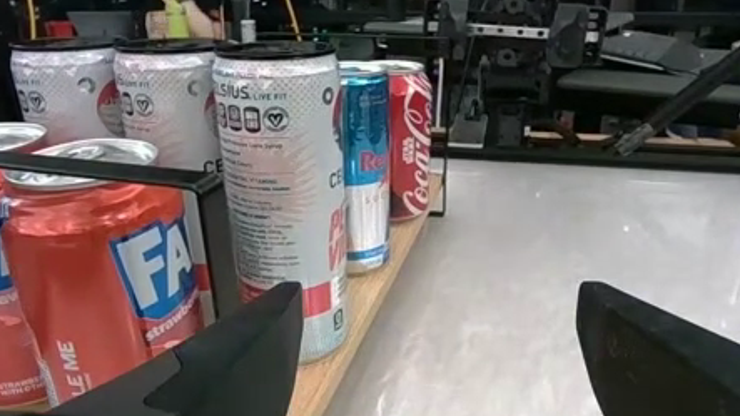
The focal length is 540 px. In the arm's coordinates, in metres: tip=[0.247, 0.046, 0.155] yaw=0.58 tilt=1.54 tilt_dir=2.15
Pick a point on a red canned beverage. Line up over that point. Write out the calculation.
Red canned beverage: at (94, 243)
Going straight down, the gripper lands: below the picture
Offset right in the picture ≈ -0.110 m
Offset up in the picture ≈ 0.072 m
Picture right, in the arm's axes = (cos(yaw), sin(yaw)) = (cos(0.58), sin(0.58)) = (0.836, 0.548)
Picture up, in the arm's axes = (-sin(yaw), cos(yaw)) = (-0.548, 0.836)
Move = offset right × picture right + offset up × picture up = -0.110 × (0.836, 0.548) + 0.072 × (-0.548, 0.836) = (-0.131, 0.000) m
Target = tip + move = (0.247, 0.046) + (-0.131, 0.000) = (0.116, 0.046) m
Length of the move = √((-0.131)² + 0.000²) = 0.131 m
Already lined up (within 0.02 m)? 0.131 ≥ 0.02, so no
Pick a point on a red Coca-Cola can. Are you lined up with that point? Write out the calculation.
Red Coca-Cola can: at (410, 86)
Going straight down, the gripper lands: below the picture
Offset right in the picture ≈ 0.008 m
Offset up in the picture ≈ 0.317 m
Picture right, in the arm's axes = (cos(yaw), sin(yaw)) = (cos(0.58), sin(0.58)) = (0.836, 0.548)
Picture up, in the arm's axes = (-sin(yaw), cos(yaw)) = (-0.548, 0.836)
Move = offset right × picture right + offset up × picture up = 0.008 × (0.836, 0.548) + 0.317 × (-0.548, 0.836) = (-0.167, 0.269) m
Target = tip + move = (0.247, 0.046) + (-0.167, 0.269) = (0.080, 0.315) m
Length of the move = √((-0.167)² + 0.269²) = 0.317 m
Lined up (within 0.02 m)? 0.317 ≥ 0.02, so no
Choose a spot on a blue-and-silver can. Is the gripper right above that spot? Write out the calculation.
Blue-and-silver can: at (366, 87)
Going straight down, the gripper lands: below the picture
Offset right in the picture ≈ -0.023 m
Offset up in the picture ≈ 0.230 m
Picture right, in the arm's axes = (cos(yaw), sin(yaw)) = (cos(0.58), sin(0.58)) = (0.836, 0.548)
Picture up, in the arm's axes = (-sin(yaw), cos(yaw)) = (-0.548, 0.836)
Move = offset right × picture right + offset up × picture up = -0.023 × (0.836, 0.548) + 0.230 × (-0.548, 0.836) = (-0.145, 0.180) m
Target = tip + move = (0.247, 0.046) + (-0.145, 0.180) = (0.102, 0.226) m
Length of the move = √((-0.145)² + 0.180²) = 0.231 m
Lined up (within 0.02 m)? 0.231 ≥ 0.02, so no
